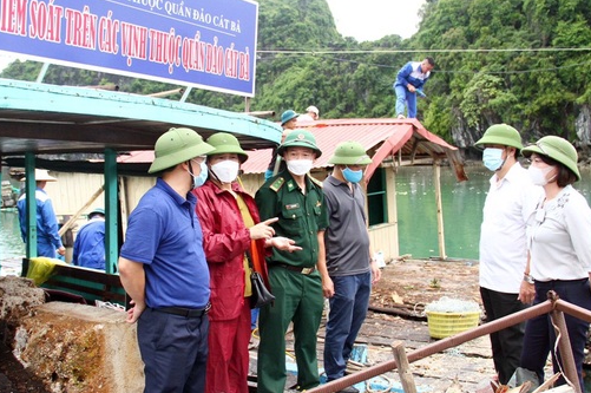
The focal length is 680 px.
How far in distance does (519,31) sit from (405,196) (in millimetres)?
23096

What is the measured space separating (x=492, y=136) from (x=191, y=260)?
2.65 metres

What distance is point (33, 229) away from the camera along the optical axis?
720 centimetres

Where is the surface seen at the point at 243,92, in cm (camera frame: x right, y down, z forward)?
(-52, -104, 679)

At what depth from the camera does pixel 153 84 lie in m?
42.2

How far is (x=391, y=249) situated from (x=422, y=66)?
4.12 m

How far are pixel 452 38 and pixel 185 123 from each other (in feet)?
217

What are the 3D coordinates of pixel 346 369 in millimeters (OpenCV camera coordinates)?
(438, 1501, 5906)

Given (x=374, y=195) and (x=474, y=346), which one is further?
(x=374, y=195)

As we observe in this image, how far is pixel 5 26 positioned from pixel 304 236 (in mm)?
2585

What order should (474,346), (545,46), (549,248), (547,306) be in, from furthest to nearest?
(545,46), (474,346), (549,248), (547,306)

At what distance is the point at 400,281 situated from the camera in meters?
12.9

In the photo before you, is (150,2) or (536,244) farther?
(150,2)

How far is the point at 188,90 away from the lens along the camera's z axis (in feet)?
19.7

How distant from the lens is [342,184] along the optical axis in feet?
18.7

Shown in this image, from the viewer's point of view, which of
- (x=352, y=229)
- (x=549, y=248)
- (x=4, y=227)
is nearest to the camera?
(x=549, y=248)

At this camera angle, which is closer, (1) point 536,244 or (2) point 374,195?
(1) point 536,244

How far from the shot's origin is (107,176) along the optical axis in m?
6.41

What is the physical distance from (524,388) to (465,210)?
3705 cm

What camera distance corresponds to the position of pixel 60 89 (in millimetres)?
3908

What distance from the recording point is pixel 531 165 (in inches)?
180

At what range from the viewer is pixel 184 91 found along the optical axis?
6020 mm

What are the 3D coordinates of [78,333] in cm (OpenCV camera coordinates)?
(-142, 89, 439)
